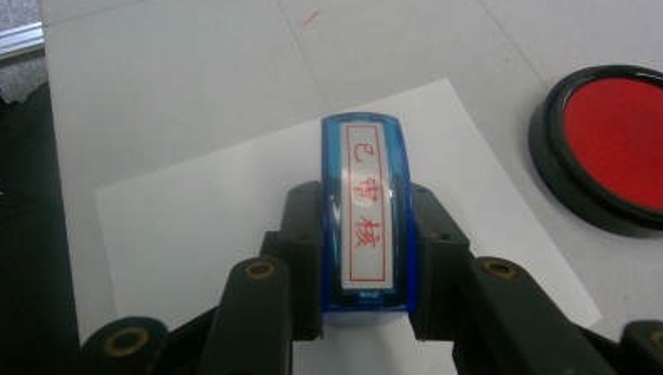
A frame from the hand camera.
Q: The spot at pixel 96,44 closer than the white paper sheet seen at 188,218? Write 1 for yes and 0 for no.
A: 0
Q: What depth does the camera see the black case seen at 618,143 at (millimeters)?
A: The camera is 135 millimeters from the black case seen at 618,143.
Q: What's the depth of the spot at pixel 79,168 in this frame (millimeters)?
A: Roughly 138 millimeters from the viewpoint.
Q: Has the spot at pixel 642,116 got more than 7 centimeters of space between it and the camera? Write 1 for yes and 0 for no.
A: 1
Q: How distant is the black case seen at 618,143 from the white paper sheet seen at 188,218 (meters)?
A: That's roughly 0.160 meters.
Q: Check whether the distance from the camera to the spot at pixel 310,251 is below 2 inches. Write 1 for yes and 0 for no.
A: 0
